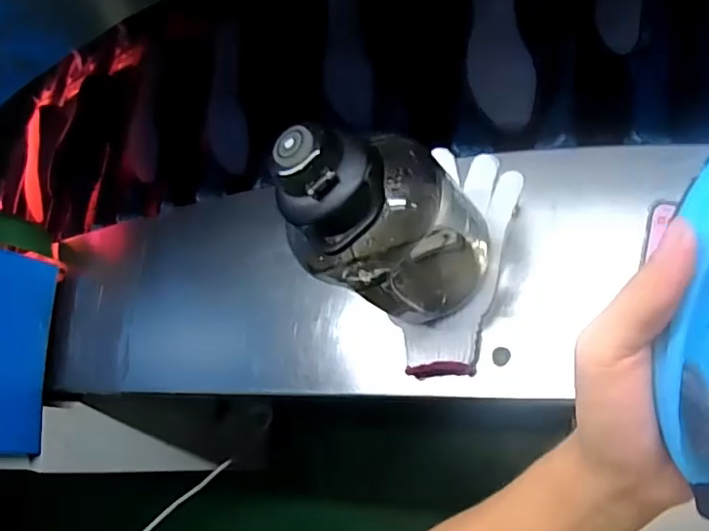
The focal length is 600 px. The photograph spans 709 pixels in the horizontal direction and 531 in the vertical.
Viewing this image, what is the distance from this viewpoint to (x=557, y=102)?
60.4 cm

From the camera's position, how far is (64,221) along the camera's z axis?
3.333 feet

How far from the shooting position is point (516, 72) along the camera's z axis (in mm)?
606

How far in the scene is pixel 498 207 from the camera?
54.8 centimetres

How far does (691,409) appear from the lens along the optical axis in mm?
167

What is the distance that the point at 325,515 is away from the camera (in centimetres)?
156.4

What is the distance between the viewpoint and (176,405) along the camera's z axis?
1.045 metres

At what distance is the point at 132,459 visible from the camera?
3.097 ft
